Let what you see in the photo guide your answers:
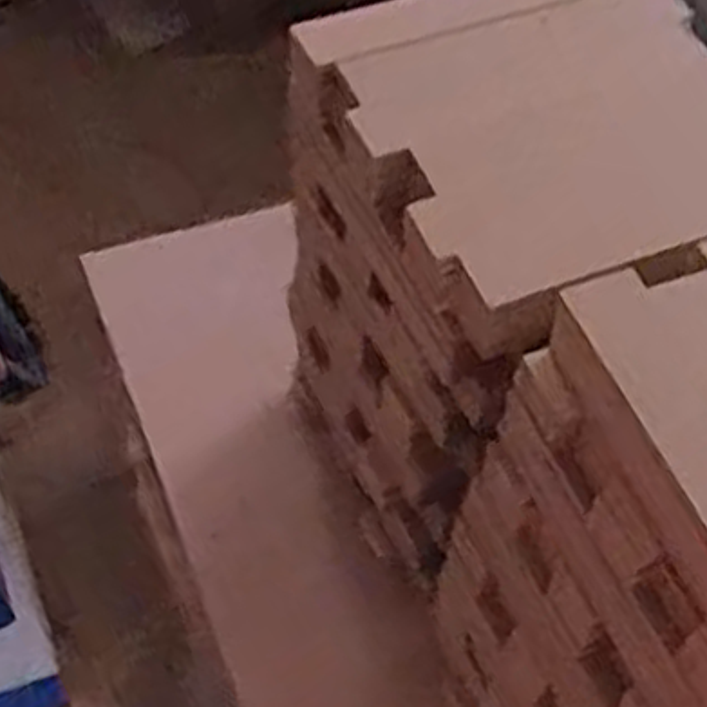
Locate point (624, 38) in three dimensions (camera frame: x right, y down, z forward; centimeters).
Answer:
(11.5, -13.1, 51.6)

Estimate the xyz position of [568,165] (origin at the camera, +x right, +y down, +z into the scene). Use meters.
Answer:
(0.086, -0.074, 0.482)

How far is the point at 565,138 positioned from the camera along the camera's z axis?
0.488 meters

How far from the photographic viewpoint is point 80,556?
130.1 cm

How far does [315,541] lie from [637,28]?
32.1cm

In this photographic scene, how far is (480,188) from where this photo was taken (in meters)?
0.467

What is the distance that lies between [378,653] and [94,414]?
3.167 ft

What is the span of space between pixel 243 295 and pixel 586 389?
1.286 feet

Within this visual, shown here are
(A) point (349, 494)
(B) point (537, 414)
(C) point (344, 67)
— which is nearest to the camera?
(B) point (537, 414)

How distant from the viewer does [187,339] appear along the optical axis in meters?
0.749

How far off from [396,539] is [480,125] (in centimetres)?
22.5

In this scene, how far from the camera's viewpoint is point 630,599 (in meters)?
0.399

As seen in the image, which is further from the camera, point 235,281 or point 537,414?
point 235,281

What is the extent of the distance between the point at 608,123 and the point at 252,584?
1.068 feet

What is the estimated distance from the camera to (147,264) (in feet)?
2.510

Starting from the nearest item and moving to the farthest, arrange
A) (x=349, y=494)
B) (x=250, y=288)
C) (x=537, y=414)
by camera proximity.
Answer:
(x=537, y=414) → (x=349, y=494) → (x=250, y=288)

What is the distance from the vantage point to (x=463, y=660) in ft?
1.791

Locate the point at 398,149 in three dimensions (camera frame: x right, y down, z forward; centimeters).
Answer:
(1.8, -7.8, 47.2)

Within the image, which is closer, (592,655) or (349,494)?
(592,655)

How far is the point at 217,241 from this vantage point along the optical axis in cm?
78.1

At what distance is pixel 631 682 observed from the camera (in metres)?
0.409

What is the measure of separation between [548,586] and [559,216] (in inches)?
5.66

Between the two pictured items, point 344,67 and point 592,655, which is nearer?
point 592,655
